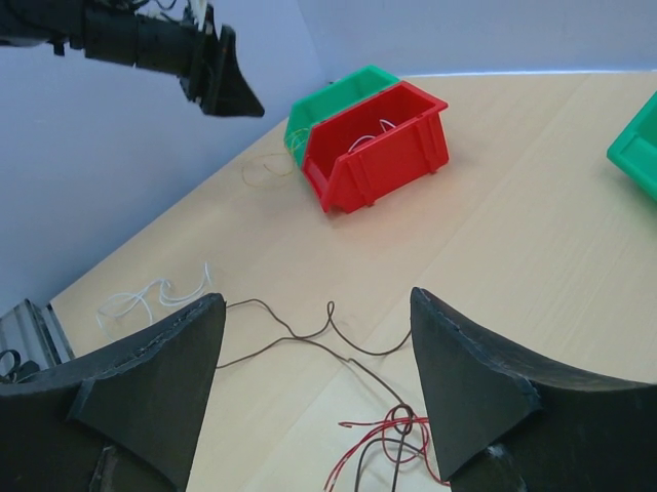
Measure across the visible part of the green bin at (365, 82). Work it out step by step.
True size: about 18.1 cm
Opposite edges: (285, 145), (376, 67)
Apparent size = sqrt((376 - 285)^2 + (145 - 67)^2) = 120 px
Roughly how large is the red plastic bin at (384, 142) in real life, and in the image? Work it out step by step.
True size: about 17.8 cm
Opposite edges: (310, 182), (438, 115)
Apparent size = sqrt((438 - 310)^2 + (182 - 115)^2) = 144 px
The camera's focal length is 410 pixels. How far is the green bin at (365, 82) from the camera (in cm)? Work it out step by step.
Depth = focal length * true size / apparent size = 410 * 18.1 / 120 = 61.8 cm
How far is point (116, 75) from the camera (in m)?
0.646
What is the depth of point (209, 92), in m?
0.458
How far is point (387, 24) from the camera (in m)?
0.720
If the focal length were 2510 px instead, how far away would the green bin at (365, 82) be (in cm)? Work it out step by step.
Depth = focal length * true size / apparent size = 2510 * 18.1 / 120 = 378.6 cm
